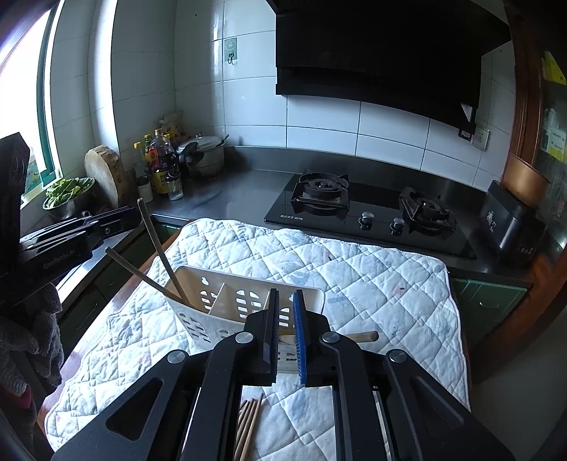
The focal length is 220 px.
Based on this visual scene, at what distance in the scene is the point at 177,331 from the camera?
34.0 cm

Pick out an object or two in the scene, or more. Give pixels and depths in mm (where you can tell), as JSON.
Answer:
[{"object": "sleeve", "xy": [24, 341]}, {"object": "wooden stick", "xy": [360, 336]}, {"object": "quilted cloth", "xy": [372, 284], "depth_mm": 433}, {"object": "white slotted caddy", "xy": [226, 284], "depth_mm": 276}]

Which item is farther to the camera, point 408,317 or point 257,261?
point 257,261

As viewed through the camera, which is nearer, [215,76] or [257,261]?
[257,261]

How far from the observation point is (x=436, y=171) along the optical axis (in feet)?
2.65

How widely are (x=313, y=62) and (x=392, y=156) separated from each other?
53.5 centimetres

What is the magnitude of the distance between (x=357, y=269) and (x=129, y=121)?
3.567 feet

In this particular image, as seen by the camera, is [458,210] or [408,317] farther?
[458,210]

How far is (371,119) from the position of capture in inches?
30.74

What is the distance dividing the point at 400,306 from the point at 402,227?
333 millimetres

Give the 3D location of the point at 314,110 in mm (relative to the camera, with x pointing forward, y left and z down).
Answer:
(832, -142, -579)

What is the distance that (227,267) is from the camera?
0.48 m

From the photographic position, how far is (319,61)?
0.63 meters

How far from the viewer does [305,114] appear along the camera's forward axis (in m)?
0.86

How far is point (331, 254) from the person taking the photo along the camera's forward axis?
0.51 metres

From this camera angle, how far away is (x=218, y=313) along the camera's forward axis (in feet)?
0.87

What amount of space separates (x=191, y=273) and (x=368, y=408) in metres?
0.27

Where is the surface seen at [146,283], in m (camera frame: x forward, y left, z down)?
(0.428, 0.314, 0.097)
